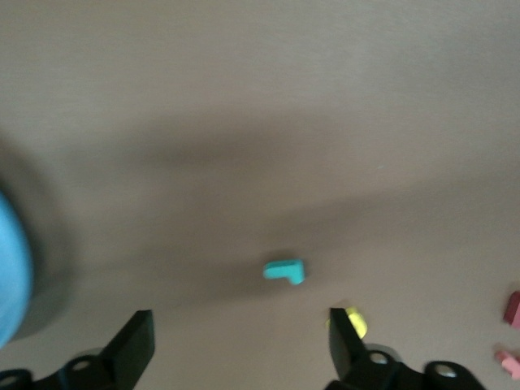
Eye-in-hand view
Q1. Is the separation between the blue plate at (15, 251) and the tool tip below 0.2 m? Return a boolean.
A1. true

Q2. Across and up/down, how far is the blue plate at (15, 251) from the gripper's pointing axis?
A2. 0.152 m left / 0.024 m up

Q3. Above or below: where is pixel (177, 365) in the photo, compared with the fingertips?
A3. below

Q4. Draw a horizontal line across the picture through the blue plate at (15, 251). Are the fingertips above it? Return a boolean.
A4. false

